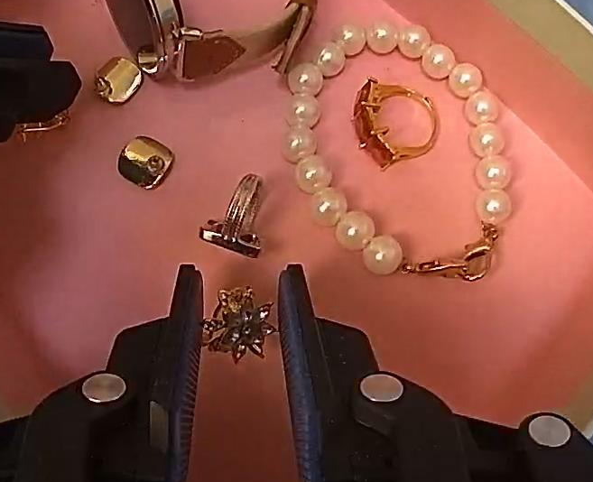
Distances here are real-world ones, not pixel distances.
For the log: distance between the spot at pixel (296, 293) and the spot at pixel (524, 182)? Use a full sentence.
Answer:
A string stretched from the spot at pixel (296, 293) to the spot at pixel (524, 182) would measure 76 mm.
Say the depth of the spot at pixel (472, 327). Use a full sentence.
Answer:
The z-distance from the camera to the spot at pixel (472, 327) is 140 mm.
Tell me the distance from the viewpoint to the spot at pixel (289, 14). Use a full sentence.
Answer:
In this image, the depth of the spot at pixel (289, 14) is roughly 135 mm.
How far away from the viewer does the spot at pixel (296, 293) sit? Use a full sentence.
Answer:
The estimated depth of the spot at pixel (296, 293) from the camera is 112 mm.
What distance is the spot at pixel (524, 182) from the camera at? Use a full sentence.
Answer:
The camera's distance to the spot at pixel (524, 182) comes out to 146 mm.
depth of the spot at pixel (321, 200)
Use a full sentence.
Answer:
The image puts the spot at pixel (321, 200) at a depth of 141 mm.
